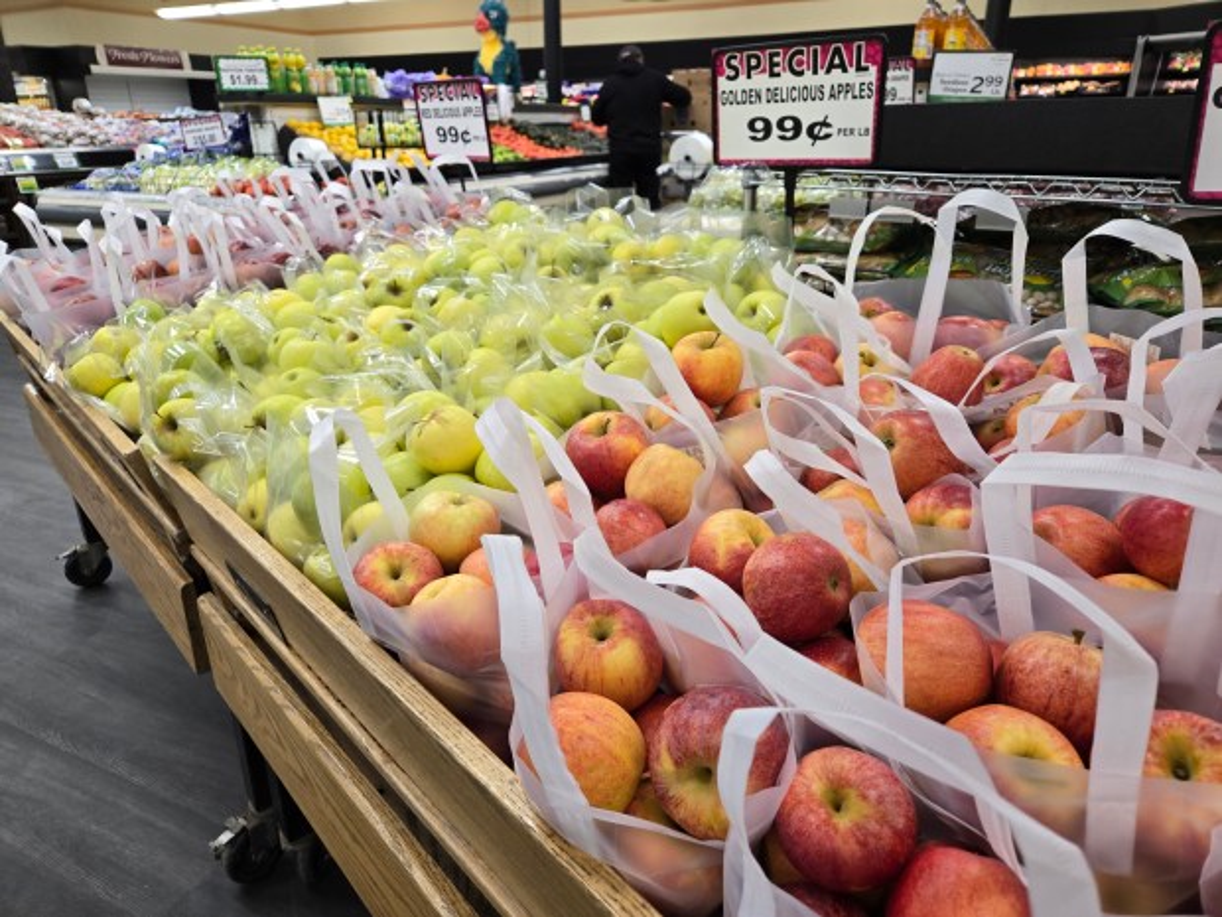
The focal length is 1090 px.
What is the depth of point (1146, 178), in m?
1.195
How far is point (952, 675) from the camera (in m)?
0.617
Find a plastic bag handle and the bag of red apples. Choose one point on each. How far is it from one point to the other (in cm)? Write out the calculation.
Plastic bag handle: at (945, 257), depth ≈ 92.1 cm
Bag of red apples: at (420, 572), depth ≈ 76.9 cm
Gap across the image ≈ 48.8 cm
Depth gap = 92.1 − 76.9 = 15.2 cm
Total distance = √(gap across the image² + depth gap²) = √(48.8² + 15.2²) = 51.1 cm
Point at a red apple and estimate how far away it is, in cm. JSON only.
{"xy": [700, 758], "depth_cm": 60.5}
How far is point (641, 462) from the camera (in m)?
0.826
